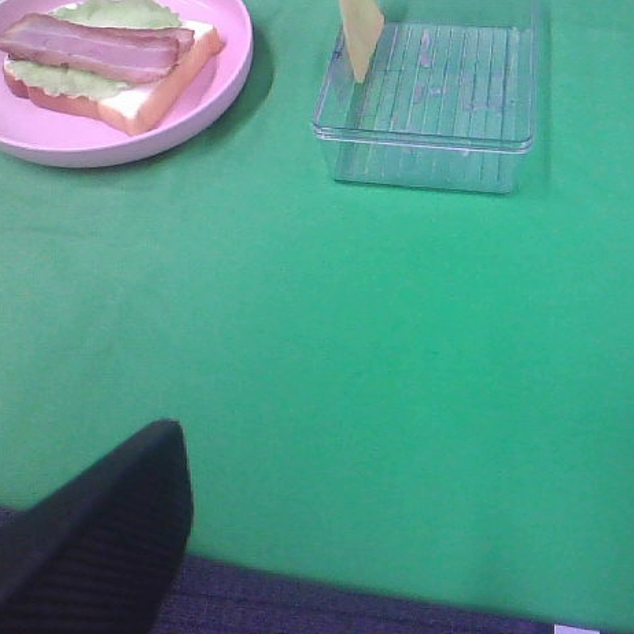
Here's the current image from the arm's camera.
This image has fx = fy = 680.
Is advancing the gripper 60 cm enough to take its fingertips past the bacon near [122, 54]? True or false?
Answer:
true
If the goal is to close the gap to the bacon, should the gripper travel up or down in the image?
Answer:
up
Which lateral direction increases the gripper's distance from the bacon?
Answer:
right
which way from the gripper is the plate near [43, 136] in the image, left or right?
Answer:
left
